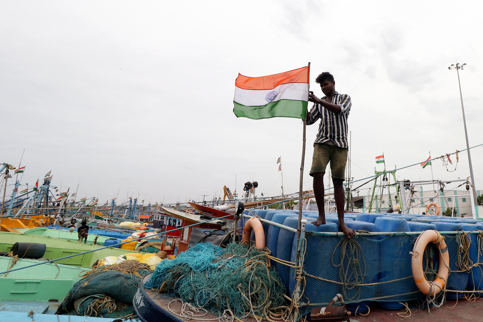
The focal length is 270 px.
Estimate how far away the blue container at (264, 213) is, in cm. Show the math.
Edge pixels: (255, 210), (272, 210)
Real span ≈ 33.5 cm
Apparent span = 272 − 255 = 17 px
Depth = focal length × real span ÷ apparent span = 270 × 33.5 ÷ 17 = 532.1 cm
